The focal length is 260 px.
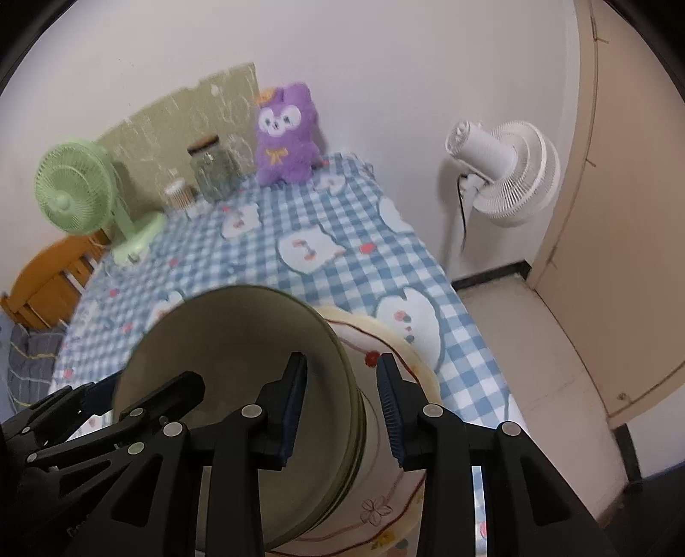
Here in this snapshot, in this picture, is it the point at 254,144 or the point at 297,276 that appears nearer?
the point at 297,276

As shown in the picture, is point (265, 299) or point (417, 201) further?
point (417, 201)

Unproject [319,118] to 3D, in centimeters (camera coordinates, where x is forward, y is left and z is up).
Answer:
(50.7, 4.9, 40.6)

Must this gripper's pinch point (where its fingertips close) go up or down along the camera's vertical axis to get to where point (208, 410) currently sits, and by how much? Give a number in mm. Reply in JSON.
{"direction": "down", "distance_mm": 30}

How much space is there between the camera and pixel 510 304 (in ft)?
3.506

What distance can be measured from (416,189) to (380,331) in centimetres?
63.8

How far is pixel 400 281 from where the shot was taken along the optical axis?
0.958 ft

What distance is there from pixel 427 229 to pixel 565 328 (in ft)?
2.853

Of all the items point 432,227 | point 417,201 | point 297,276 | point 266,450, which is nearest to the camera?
point 266,450

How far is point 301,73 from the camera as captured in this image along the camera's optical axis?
1.365 feet

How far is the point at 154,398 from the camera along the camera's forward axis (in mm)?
89

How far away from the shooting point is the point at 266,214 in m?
0.429

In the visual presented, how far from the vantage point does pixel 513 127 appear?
447 mm

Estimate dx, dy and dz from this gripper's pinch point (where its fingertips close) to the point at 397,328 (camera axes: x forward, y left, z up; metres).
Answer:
(0.124, -0.054, 0.003)

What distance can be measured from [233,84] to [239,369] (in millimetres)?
585

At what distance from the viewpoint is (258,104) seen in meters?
0.422

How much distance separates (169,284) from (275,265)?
0.185 m

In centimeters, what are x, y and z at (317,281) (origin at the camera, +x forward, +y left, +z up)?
(30.9, 2.7, 1.6)

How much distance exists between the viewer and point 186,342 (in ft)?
0.411

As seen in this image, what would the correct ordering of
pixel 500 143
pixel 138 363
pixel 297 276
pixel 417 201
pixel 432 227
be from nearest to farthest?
1. pixel 138 363
2. pixel 297 276
3. pixel 500 143
4. pixel 417 201
5. pixel 432 227

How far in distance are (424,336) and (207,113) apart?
60.8 cm

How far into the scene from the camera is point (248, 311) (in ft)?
0.417

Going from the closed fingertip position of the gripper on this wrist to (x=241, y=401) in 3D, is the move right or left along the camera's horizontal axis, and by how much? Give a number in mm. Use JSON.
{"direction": "left", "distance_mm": 56}

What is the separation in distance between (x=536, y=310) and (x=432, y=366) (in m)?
1.172

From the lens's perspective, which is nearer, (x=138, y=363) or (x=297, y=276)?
(x=138, y=363)

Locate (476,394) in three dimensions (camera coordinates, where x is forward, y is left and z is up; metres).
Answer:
(0.196, -0.118, -0.087)

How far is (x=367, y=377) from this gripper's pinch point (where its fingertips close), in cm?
6.0
